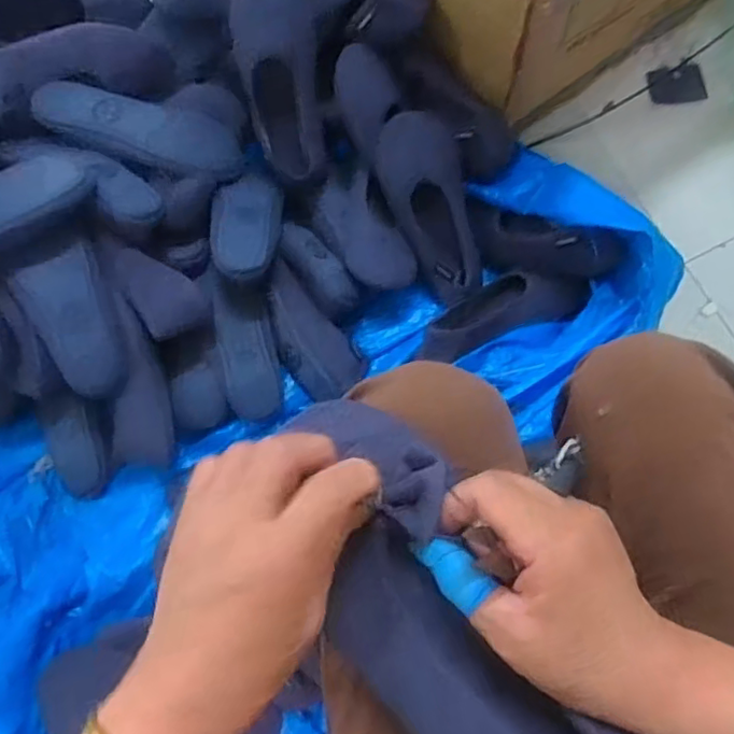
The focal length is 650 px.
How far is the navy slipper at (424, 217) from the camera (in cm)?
83.9
